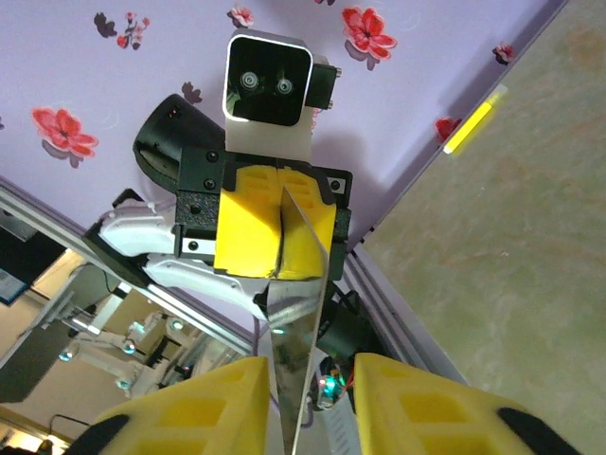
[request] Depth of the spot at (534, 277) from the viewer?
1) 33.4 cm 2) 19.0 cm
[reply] 1
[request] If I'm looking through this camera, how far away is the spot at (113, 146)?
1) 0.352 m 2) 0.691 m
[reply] 2
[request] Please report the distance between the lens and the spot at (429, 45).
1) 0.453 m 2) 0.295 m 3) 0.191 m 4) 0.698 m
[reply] 4
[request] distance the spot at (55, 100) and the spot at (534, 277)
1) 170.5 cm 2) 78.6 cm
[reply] 2
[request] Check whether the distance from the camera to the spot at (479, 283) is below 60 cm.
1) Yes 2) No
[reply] 1
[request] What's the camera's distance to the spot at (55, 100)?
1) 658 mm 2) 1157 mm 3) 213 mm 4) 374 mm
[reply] 1
